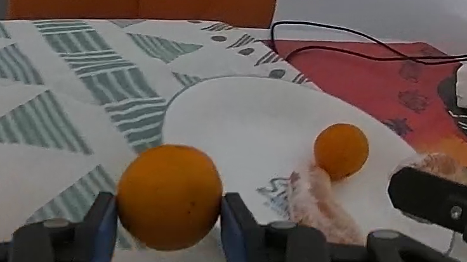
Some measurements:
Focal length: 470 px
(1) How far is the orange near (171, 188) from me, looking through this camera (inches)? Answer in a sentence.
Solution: The camera sees the orange near (171, 188) at a depth of 5.3 in.
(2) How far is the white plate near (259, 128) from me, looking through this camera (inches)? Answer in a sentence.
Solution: The camera sees the white plate near (259, 128) at a depth of 13.6 in.
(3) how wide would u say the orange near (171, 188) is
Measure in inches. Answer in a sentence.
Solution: The width of the orange near (171, 188) is 1.2 in.
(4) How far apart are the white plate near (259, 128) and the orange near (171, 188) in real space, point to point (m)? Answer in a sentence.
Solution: As the crow flies, the white plate near (259, 128) to the orange near (171, 188) is 0.221 m.
